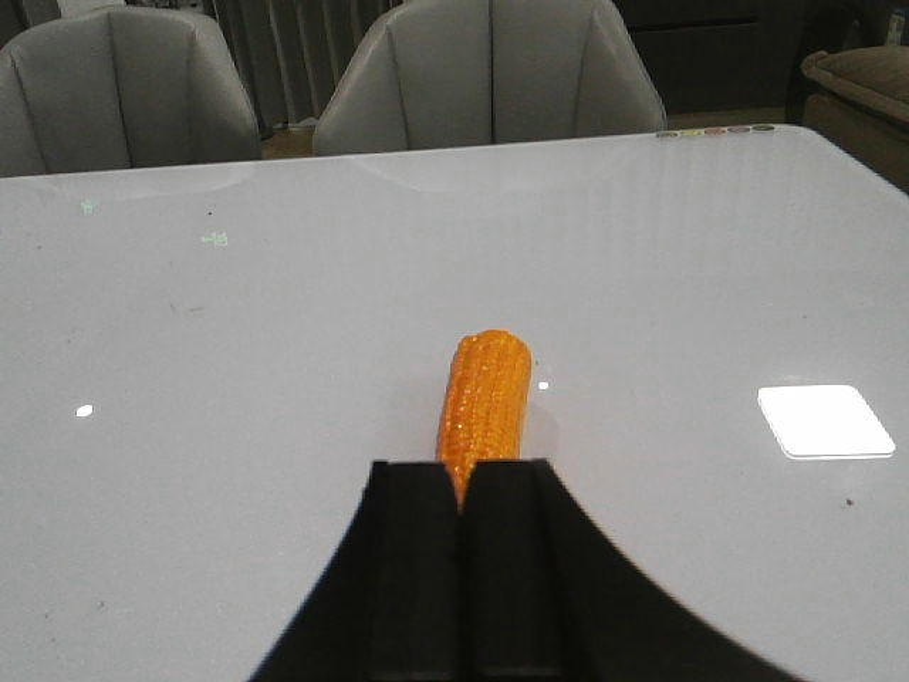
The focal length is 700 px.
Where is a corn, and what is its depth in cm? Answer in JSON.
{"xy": [480, 425], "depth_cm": 33.4}
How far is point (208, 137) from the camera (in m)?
1.122
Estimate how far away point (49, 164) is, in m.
1.165
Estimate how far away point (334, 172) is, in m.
0.834
